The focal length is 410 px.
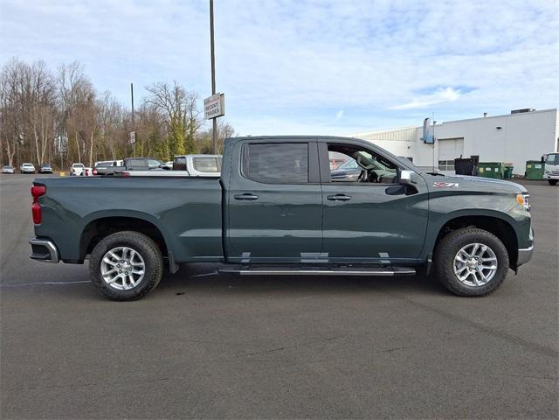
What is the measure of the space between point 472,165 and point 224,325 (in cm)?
3089

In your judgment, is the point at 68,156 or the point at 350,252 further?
the point at 68,156

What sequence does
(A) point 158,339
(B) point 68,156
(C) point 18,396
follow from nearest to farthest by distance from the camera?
(C) point 18,396 → (A) point 158,339 → (B) point 68,156

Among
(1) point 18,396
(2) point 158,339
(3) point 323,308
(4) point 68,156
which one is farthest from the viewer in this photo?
(4) point 68,156

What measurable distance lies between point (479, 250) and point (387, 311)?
1.43 meters

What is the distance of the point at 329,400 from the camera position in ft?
9.41

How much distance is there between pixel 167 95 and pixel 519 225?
137 feet

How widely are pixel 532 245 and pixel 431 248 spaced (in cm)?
126

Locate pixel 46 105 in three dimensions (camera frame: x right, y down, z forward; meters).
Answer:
(-36.64, -16.43, 65.12)

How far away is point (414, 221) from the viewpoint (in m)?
4.84

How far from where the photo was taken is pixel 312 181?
4875mm

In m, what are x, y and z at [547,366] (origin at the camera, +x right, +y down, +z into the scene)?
(2.14, 1.24, 3.30)

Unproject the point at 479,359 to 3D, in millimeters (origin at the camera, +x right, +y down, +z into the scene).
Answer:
(1655, 1235, 3432)

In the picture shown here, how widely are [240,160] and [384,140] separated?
44468 mm

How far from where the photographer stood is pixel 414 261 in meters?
4.94

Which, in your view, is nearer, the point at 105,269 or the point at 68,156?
the point at 105,269

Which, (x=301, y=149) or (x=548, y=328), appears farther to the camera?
(x=301, y=149)

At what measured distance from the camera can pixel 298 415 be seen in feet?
8.88

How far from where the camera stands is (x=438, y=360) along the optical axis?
3400mm

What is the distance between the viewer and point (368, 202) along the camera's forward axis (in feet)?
15.7

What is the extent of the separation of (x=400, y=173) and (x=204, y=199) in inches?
89.3

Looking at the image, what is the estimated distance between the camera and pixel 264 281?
566 centimetres

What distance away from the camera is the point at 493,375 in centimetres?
317
